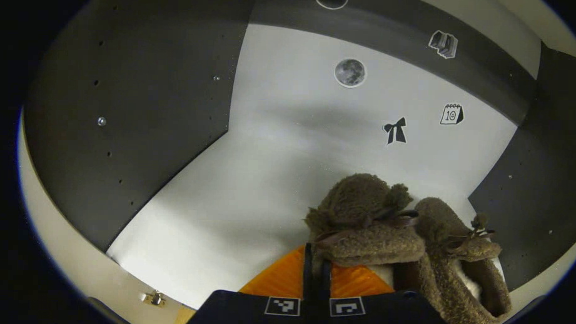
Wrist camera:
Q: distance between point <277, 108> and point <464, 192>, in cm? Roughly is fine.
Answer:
41 centimetres
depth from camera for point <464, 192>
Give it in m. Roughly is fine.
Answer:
0.28 metres
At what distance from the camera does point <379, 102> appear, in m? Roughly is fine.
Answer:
0.24 metres
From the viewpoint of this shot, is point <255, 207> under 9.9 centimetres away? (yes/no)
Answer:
no
